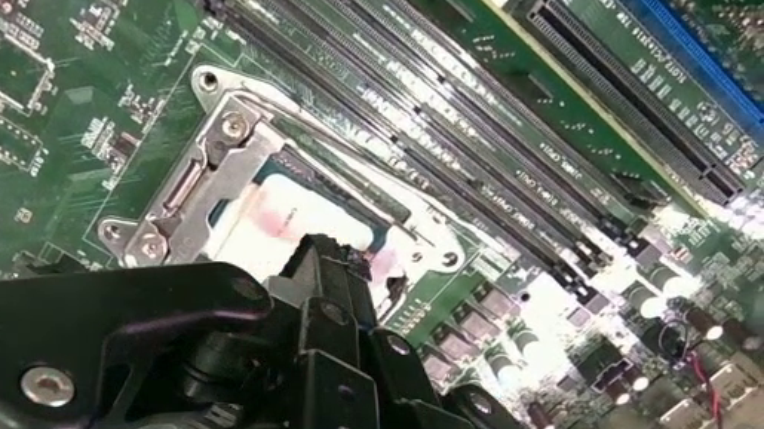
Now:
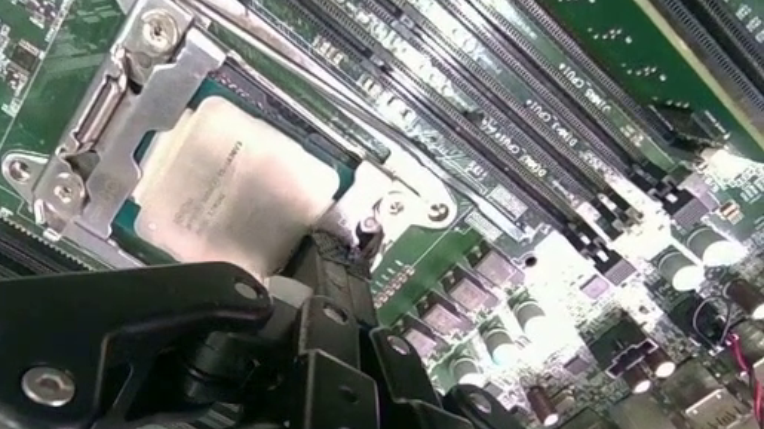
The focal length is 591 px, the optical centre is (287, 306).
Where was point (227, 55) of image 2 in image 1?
[285, 142]
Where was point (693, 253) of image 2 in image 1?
[655, 287]
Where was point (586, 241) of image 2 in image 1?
[569, 279]
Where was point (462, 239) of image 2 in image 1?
[469, 281]
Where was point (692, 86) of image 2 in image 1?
[639, 163]
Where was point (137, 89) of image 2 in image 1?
[213, 168]
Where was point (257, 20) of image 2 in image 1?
[308, 115]
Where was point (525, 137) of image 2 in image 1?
[517, 199]
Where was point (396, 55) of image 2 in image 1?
[415, 140]
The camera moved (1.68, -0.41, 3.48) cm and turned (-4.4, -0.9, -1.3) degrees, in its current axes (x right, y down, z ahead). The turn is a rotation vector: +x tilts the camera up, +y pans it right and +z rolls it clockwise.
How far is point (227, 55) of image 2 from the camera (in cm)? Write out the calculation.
In image 1: (285, 142)
Lens distortion: small
Corrected for the turn = (285, 142) rotated by (4.4, 0.9, 1.3) degrees = (299, 92)
Shift in x = 299 − 227 = 72 px
Pixels from centre = 299 − 287 = 12 px
Depth = (focal length × move right − pixels from centre × move ahead) ÷ shift = (591 × 1.68 − 12 × 3.48) ÷ 72 = (992.88 − 41.76) ÷ 72 = 951.12 ÷ 72 = 13.2 cm
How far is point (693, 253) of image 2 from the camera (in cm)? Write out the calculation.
In image 1: (655, 287)
Lens distortion: small
Corrected for the turn = (655, 287) rotated by (4.4, 0.9, 1.3) degrees = (671, 250)
Shift in x = 671 − 693 = -22 px
Pixels from centre = 671 − 287 = 384 px
Depth = (focal length × move right − pixels from centre × move ahead) ÷ shift = (591 × 1.68 − 384 × 3.48) ÷ (-22) = (992.88 − 1336.32) ÷ (-22) = -343.44 ÷ (-22) = 15.6 cm
